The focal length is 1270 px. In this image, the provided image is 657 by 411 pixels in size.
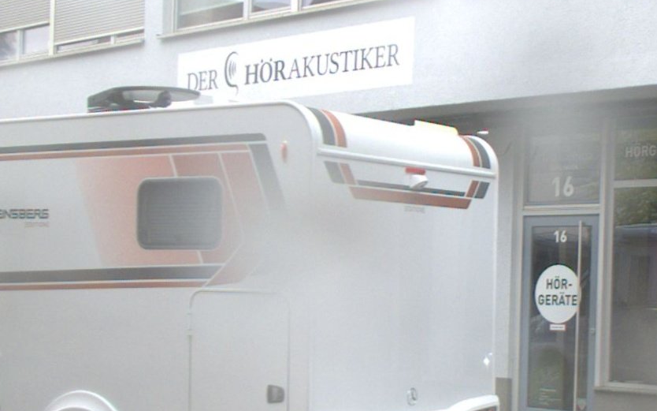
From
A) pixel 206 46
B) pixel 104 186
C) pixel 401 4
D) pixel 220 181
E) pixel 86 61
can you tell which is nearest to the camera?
pixel 220 181

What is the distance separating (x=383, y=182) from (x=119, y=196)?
1914 mm

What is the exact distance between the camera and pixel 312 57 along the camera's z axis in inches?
590

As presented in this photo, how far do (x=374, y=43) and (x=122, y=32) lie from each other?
16.1ft

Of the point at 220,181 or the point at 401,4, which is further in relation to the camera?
the point at 401,4

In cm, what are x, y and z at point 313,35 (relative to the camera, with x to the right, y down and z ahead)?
(-16, -186, 1498)

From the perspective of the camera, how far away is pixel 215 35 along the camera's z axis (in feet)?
53.0

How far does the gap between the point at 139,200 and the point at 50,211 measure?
2.59ft

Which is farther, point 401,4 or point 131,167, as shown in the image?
point 401,4

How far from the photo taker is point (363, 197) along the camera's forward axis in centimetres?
739

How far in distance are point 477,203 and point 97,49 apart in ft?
36.0

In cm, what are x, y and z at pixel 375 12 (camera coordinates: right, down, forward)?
(53, -203, 1431)

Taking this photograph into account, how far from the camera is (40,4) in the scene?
1926 centimetres

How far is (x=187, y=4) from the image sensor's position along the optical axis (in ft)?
56.2

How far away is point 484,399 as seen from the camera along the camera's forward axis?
8394 millimetres

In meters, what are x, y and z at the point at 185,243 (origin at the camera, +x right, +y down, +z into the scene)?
(-0.89, 0.23, 8.10)

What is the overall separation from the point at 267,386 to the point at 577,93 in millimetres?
5897

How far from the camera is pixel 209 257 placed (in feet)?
26.1

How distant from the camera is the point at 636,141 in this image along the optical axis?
14.2m

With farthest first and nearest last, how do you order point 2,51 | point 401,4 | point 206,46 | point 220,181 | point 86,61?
1. point 2,51
2. point 86,61
3. point 206,46
4. point 401,4
5. point 220,181

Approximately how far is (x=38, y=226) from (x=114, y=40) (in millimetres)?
9321

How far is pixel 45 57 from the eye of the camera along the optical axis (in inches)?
751

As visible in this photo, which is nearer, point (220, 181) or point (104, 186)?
point (220, 181)
